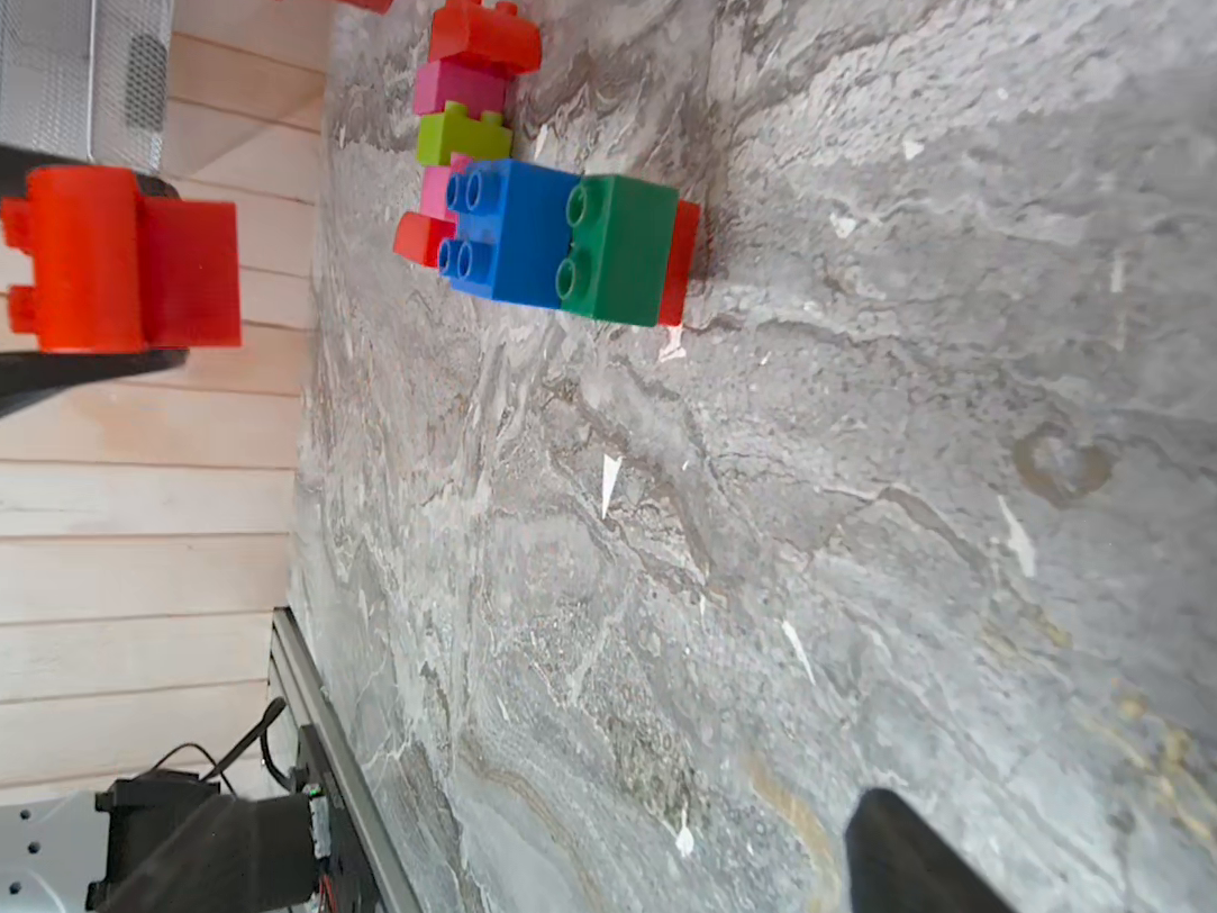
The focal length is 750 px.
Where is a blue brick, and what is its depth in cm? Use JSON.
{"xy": [505, 255], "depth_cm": 18.5}
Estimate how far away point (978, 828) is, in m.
0.132
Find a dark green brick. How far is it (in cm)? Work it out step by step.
Pixel: (610, 279)
Edge pixels: (572, 241), (668, 257)
Span in the image = sqrt((668 - 572)**2 + (257 - 241)**2) = 97 px
True span ~ 2.4 cm
Distance from the camera = focal length * true span / span in the image = 750 * 2.4 / 97 = 18.6 cm
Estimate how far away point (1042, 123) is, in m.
0.128
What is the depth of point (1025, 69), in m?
0.131
